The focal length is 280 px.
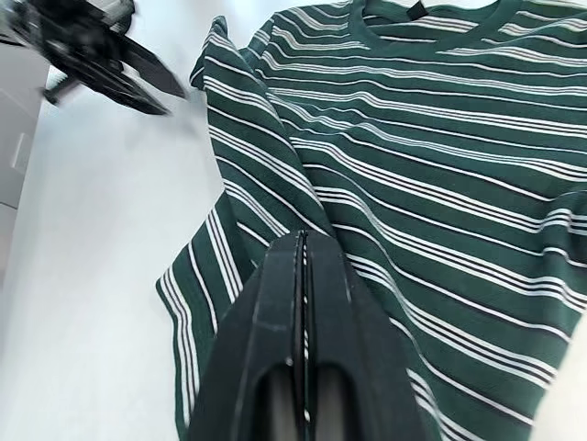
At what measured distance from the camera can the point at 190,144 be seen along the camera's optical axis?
27.5 centimetres

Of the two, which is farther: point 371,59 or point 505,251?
point 371,59

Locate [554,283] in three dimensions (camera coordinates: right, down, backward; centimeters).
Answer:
(12.1, 2.4, -13.0)

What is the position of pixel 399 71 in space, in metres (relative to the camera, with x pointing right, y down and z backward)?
(0.087, -0.138, -0.239)

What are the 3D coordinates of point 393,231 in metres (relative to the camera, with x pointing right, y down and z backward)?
(0.056, 0.000, -0.162)

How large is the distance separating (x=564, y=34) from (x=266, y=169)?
25.1 centimetres

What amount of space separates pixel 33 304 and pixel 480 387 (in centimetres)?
32.2

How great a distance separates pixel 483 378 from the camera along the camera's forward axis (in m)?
0.12

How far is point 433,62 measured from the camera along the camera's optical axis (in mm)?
233

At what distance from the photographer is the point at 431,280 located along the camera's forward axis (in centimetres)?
14.6

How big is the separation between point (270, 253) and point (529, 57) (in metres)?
0.26

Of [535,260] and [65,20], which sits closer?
[535,260]

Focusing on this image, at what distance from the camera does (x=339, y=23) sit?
0.29 metres

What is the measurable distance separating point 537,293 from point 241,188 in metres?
0.17

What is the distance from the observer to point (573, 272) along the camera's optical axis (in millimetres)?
131

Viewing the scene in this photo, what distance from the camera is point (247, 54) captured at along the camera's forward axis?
297 mm

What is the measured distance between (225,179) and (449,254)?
0.15m

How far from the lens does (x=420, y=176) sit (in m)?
0.17

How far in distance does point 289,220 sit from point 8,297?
275 mm

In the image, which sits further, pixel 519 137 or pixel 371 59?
pixel 371 59

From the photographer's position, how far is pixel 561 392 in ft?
0.36
